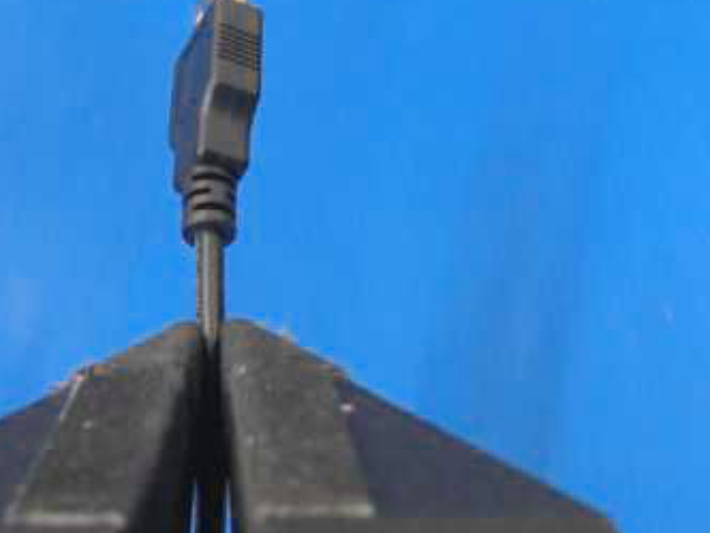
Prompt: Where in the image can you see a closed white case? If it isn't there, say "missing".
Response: missing

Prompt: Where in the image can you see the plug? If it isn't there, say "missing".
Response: <214, 88>

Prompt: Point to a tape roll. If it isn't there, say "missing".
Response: missing

